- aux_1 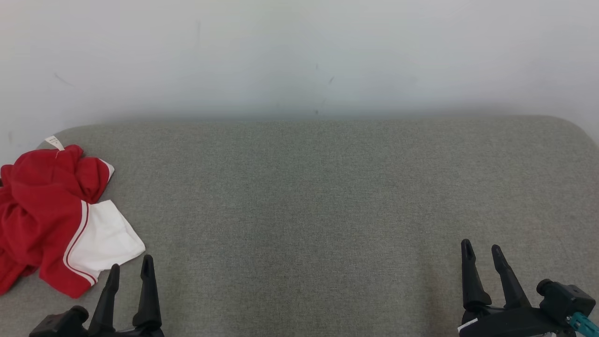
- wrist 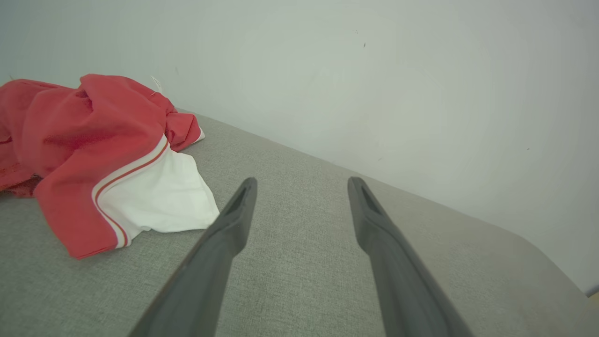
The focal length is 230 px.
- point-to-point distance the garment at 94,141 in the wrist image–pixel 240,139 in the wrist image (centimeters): 24
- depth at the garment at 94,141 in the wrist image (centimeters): 19
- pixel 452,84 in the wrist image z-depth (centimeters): 55
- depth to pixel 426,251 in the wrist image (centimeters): 34
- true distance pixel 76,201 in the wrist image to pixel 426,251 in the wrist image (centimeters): 41
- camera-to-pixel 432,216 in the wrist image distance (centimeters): 45
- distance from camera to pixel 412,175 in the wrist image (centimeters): 68
